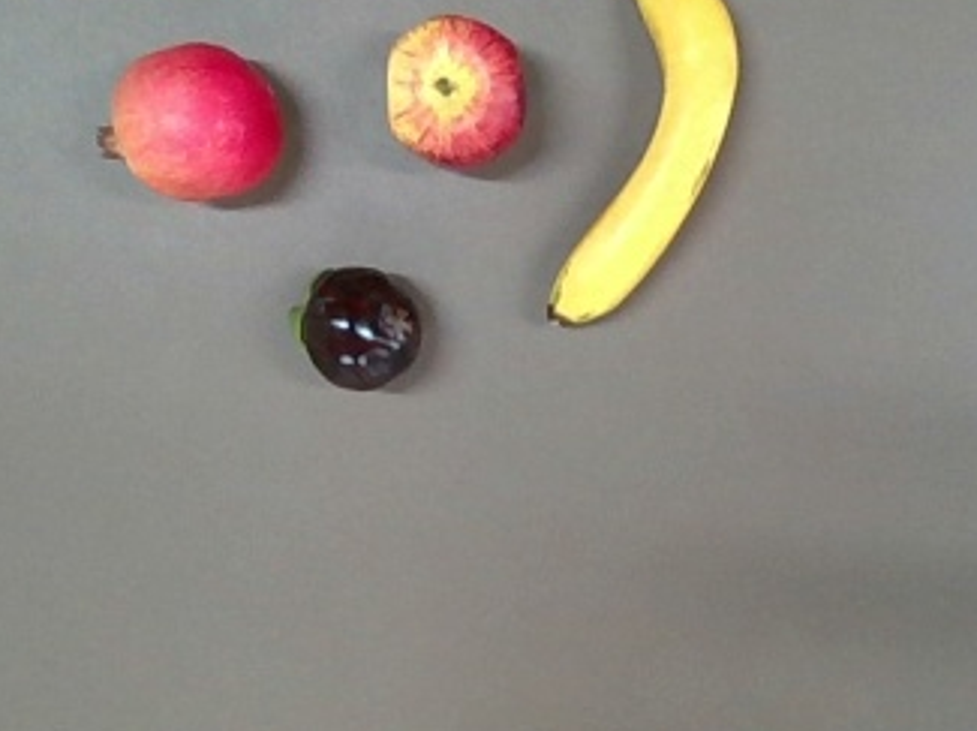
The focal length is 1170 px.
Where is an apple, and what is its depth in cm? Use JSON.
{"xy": [455, 85], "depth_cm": 53.7}
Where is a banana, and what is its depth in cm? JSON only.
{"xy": [689, 25], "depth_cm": 55.7}
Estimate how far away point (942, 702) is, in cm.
63.0
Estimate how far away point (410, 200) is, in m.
0.606
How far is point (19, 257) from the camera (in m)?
0.616
